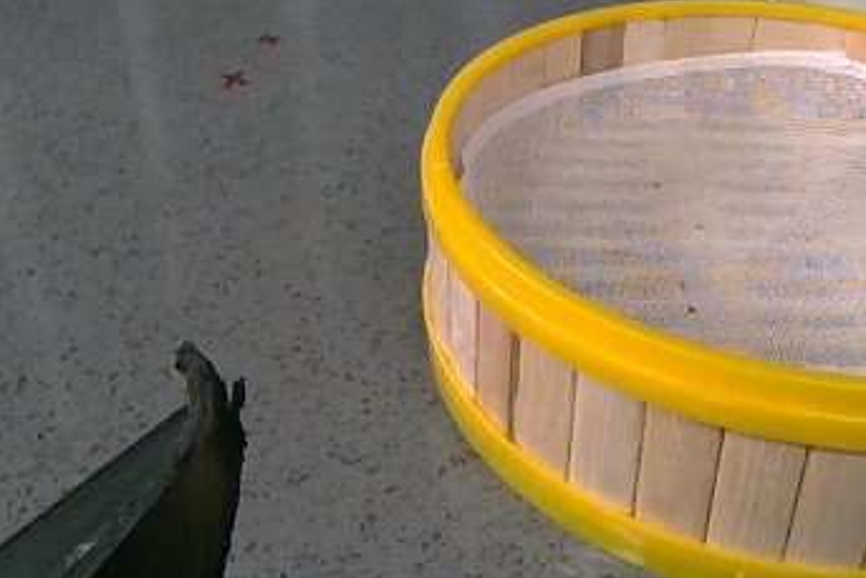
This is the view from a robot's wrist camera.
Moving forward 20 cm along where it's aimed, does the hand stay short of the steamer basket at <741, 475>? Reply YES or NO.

NO

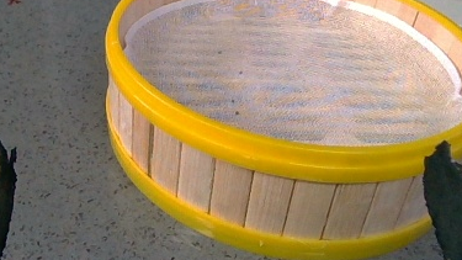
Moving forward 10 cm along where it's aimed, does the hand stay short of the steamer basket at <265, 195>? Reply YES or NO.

NO

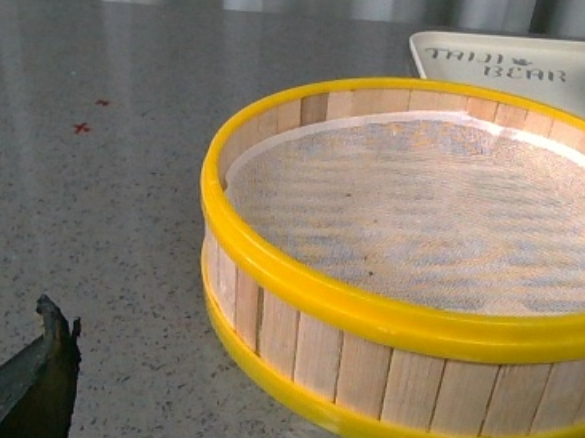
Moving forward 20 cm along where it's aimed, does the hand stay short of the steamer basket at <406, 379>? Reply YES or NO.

NO

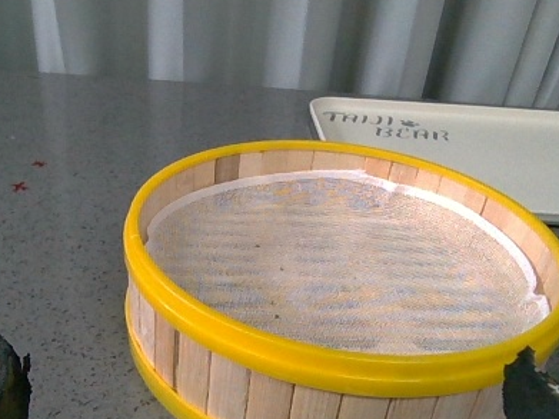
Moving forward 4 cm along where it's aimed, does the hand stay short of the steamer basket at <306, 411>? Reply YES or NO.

YES

